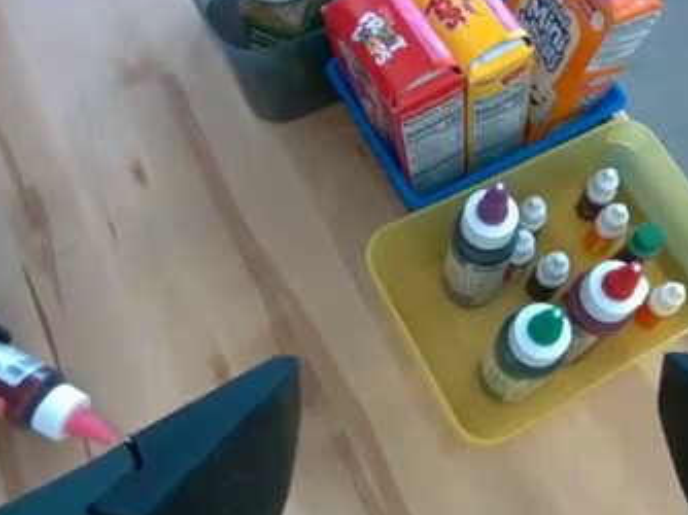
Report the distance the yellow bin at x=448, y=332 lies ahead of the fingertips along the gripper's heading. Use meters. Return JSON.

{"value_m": 0.28}

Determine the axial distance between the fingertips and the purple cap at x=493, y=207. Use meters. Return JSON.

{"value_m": 0.22}

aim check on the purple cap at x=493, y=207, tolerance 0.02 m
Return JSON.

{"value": false}

